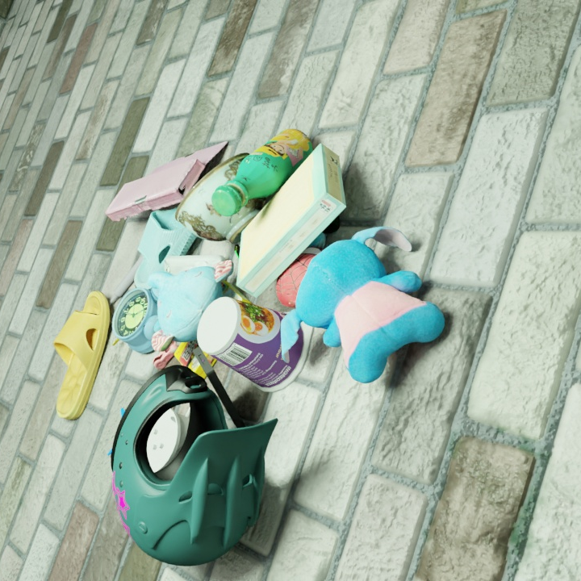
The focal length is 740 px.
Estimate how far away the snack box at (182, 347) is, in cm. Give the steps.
Opposite edges: (240, 289), (186, 366)
Real size ≈ 15.1 cm
Apparent size = sqrt((240 - 186)^2 + (366 - 289)^2) = 94 px
Distance from the camera = focal length * real size / apparent size = 740 * 15.1 / 94 = 118.9 cm
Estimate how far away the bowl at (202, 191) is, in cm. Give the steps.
Opposite edges: (247, 153), (183, 225)
Real size ≈ 15.4 cm
Apparent size = sqrt((247 - 183)^2 + (225 - 153)^2) = 96 px
Distance from the camera = focal length * real size / apparent size = 740 * 15.4 / 96 = 118.7 cm
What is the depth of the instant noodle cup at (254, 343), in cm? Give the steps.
Opposite edges: (200, 318), (303, 366)
Real size ≈ 16.0 cm
Apparent size = sqrt((303 - 200)^2 + (366 - 318)^2) = 114 px
Distance from the camera = focal length * real size / apparent size = 740 * 16.0 / 114 = 103.9 cm
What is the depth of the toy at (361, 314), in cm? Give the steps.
Opposite edges: (284, 358), (412, 272)
Real size ≈ 19.3 cm
Apparent size = sqrt((412 - 284)^2 + (358 - 272)^2) = 154 px
Distance from the camera = focal length * real size / apparent size = 740 * 19.3 / 154 = 92.7 cm
